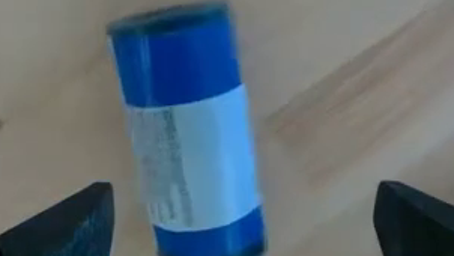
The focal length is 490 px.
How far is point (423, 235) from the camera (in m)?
0.09
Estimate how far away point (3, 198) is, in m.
0.16
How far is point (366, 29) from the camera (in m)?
0.16
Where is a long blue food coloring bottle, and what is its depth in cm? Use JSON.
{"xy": [190, 188], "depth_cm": 13.3}
